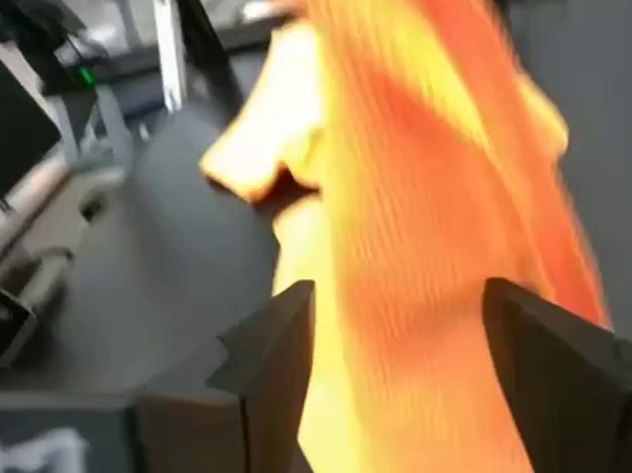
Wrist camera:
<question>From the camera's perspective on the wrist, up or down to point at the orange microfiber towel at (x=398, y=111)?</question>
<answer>up</answer>
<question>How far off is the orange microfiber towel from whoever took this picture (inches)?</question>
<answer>4.0 inches</answer>
